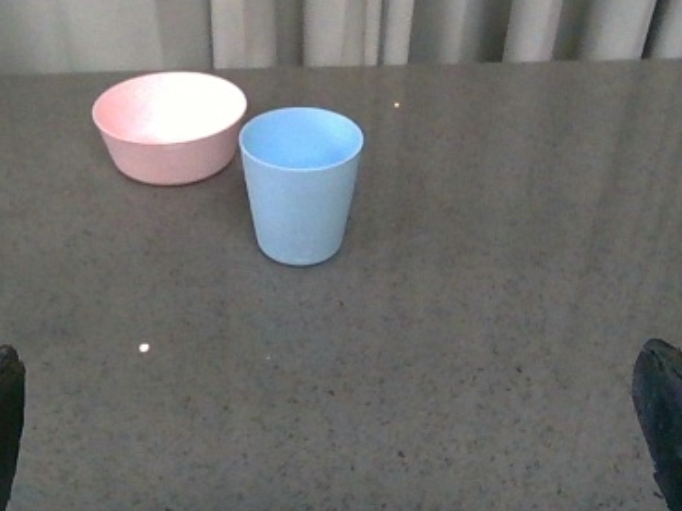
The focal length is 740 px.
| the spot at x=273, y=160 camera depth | 48.8 centimetres. |
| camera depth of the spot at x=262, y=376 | 40.8 centimetres. |
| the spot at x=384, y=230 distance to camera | 52.1 centimetres. |
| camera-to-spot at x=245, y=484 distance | 35.4 centimetres. |
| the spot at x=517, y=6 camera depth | 74.0 centimetres. |
